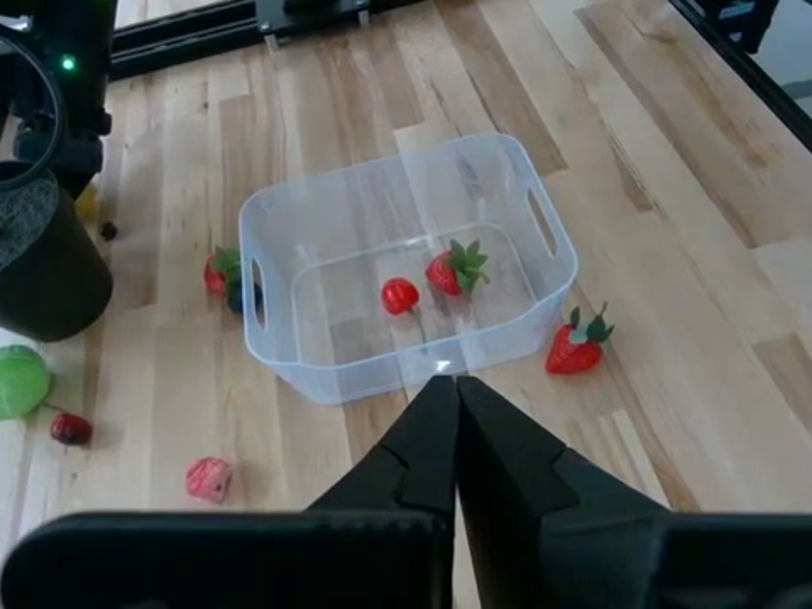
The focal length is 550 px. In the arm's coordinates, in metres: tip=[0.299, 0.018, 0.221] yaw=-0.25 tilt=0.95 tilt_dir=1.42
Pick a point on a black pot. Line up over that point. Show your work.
Black pot: at (43, 298)
Spot straight below the gripper: (495, 578)
Error right in the picture ≈ -0.302 m
Error up in the picture ≈ 0.178 m
Picture right, in the arm's axes = (cos(yaw), sin(yaw)) = (cos(-0.25), sin(-0.25)) = (0.969, -0.247)
Picture up, in the arm's axes = (-sin(yaw), cos(yaw)) = (0.247, 0.969)
Move = error right × picture right + error up × picture up = -0.302 × (0.969, -0.247) + 0.178 × (0.247, 0.969) = (-0.249, 0.247) m
New position = tip + move = (0.299, 0.018) + (-0.249, 0.247) = (0.050, 0.265) m
Length of the move = √((-0.249)² + 0.247²) = 0.351 m
Lined up to begin with (within 0.02 m)? 0.351 ≥ 0.02, so no
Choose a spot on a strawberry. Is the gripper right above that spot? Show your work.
Strawberry: at (576, 344)
Spot straight below the gripper: (495, 578)
Error right in the picture ≈ 0.062 m
Error up in the picture ≈ 0.132 m
Picture right, in the arm's axes = (cos(yaw), sin(yaw)) = (cos(-0.25), sin(-0.25)) = (0.969, -0.247)
Picture up, in the arm's axes = (-sin(yaw), cos(yaw)) = (0.247, 0.969)
Move = error right × picture right + error up × picture up = 0.062 × (0.969, -0.247) + 0.132 × (0.247, 0.969) = (0.093, 0.113) m
New position = tip + move = (0.299, 0.018) + (0.093, 0.113) = (0.392, 0.131) m
Length of the move = √(0.093² + 0.113²) = 0.146 m
Lined up (within 0.02 m)? 0.146 ≥ 0.02, so no
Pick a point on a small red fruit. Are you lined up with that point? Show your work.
Small red fruit: at (400, 295)
Spot straight below the gripper: (495, 578)
Error right in the picture ≈ -0.051 m
Error up in the picture ≈ 0.180 m
Picture right, in the arm's axes = (cos(yaw), sin(yaw)) = (cos(-0.25), sin(-0.25)) = (0.969, -0.247)
Picture up, in the arm's axes = (-sin(yaw), cos(yaw)) = (0.247, 0.969)
Move = error right × picture right + error up × picture up = -0.051 × (0.969, -0.247) + 0.180 × (0.247, 0.969) = (-0.005, 0.187) m
New position = tip + move = (0.299, 0.018) + (-0.005, 0.187) = (0.294, 0.205) m
Length of the move = √((-0.005)² + 0.187²) = 0.187 m
Lined up (within 0.02 m)? 0.187 ≥ 0.02, so no
